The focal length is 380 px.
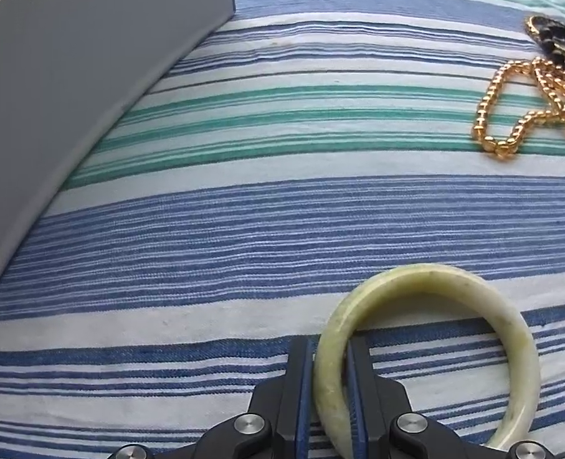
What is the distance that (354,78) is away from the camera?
7.83 inches

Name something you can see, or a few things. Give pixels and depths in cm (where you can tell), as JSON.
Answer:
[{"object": "grey flat panel", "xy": [16, 121], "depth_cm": 13.3}, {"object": "pale yellow-green stone bangle", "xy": [427, 289]}]

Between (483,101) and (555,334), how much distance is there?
0.421 ft

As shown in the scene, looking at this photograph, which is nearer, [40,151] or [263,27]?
[40,151]

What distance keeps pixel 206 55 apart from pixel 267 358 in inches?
7.30

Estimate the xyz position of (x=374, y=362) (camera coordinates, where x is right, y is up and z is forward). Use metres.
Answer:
(0.030, -0.044, 0.121)

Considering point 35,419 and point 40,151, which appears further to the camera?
point 40,151

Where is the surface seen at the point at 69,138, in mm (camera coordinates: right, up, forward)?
(-106, 46, 166)

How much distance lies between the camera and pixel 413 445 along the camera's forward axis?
0.221ft

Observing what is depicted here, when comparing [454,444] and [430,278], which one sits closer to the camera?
[454,444]

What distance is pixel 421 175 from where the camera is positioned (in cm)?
16.1

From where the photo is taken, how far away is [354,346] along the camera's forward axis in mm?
112

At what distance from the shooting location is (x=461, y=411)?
10.8 cm

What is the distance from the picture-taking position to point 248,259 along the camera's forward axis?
144mm

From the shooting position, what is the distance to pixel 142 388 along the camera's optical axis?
12.1cm

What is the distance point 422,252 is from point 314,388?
0.220ft

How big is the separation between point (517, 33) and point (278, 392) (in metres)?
0.302

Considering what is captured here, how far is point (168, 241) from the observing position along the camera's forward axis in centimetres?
15.1
